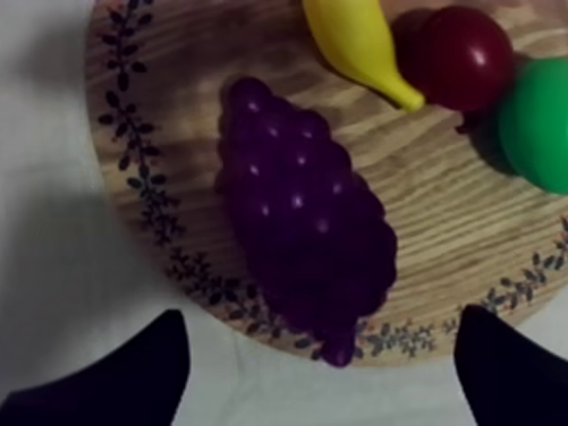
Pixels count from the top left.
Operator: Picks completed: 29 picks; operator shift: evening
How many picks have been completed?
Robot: 29 picks
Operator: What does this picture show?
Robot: A gripper's dark fingers reach in over a wooden board holding a toy bunch of grapes and other colourful pieces of pretend fruit.
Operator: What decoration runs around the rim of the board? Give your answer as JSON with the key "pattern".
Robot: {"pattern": "a dark leafy vine design"}
Operator: Distance of the wooden board at (x=466, y=244) from the lens? A rough figure will do. Spell it out.
Robot: twenty-four centimetres
Operator: Is the point at (x=549, y=182) or the point at (x=78, y=142) the nearer one?
Robot: the point at (x=549, y=182)
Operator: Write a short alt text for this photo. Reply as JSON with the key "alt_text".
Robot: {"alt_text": "Toy fruit on a round wooden board, with a purple bunch of grapes in the middle"}
